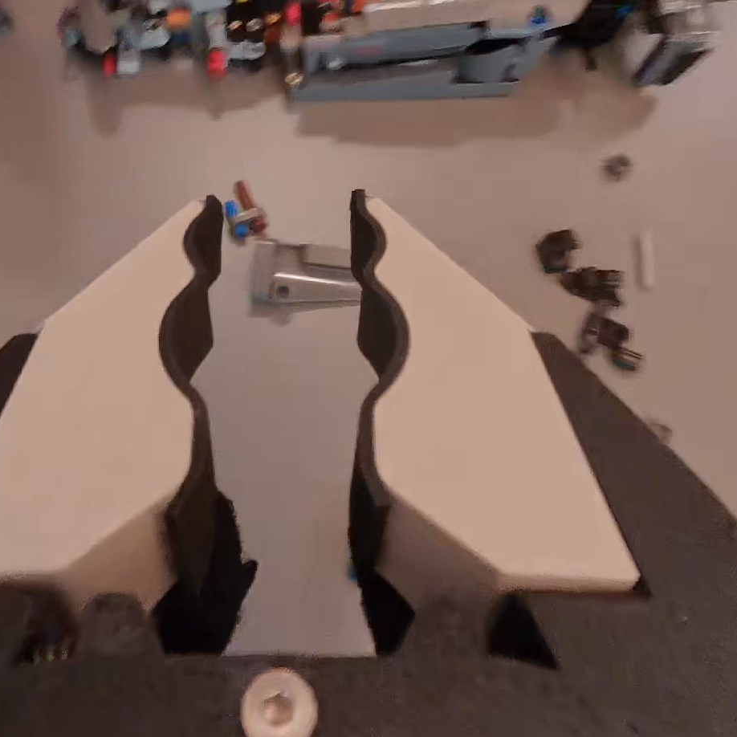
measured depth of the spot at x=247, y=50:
25.3 cm
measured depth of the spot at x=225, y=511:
22.1 cm
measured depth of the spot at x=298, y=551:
22.2 cm
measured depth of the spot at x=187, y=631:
21.0 cm
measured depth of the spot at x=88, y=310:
9.2 cm
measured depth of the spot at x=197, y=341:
10.1 cm
